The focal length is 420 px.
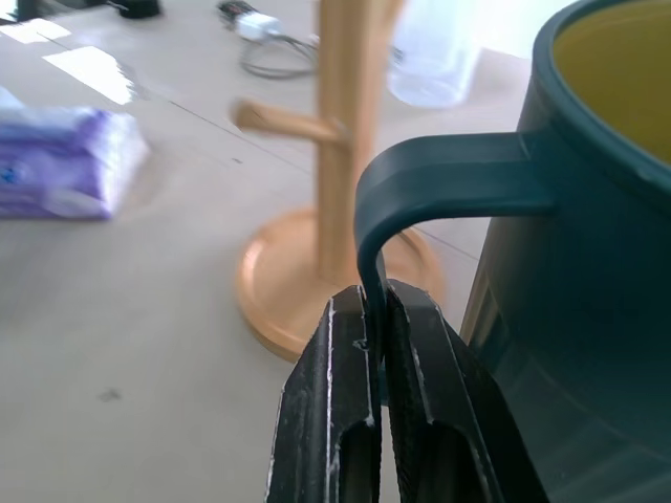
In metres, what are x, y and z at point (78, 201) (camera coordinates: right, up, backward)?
(-0.171, 0.034, -0.278)

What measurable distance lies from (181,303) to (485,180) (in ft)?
0.680

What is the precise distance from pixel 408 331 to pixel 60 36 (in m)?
0.646

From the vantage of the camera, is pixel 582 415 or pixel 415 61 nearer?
pixel 582 415

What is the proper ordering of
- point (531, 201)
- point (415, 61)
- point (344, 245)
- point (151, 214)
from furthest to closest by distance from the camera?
point (415, 61) → point (151, 214) → point (344, 245) → point (531, 201)

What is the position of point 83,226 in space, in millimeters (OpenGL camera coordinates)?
(-168, 17, -279)

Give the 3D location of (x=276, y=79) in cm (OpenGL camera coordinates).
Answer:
(-5.9, 19.0, -45.4)

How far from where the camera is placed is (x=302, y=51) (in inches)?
20.01

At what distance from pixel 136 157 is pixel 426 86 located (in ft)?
0.915

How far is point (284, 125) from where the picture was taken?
0.526ft

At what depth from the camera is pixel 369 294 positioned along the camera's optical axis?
0.080 meters

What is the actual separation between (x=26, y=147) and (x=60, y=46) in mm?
333

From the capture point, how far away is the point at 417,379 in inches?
2.48

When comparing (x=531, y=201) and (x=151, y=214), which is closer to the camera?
(x=531, y=201)

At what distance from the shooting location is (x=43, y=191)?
269 mm

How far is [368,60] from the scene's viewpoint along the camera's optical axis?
6.49 inches

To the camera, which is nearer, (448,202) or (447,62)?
(448,202)

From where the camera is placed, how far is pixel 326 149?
190 millimetres

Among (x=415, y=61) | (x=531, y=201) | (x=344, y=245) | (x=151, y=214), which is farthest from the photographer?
(x=415, y=61)

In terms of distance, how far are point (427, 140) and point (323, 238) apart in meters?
0.158

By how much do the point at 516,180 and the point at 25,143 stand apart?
11.77 inches

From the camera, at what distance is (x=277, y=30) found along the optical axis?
54.8 cm

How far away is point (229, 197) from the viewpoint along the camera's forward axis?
30.5cm
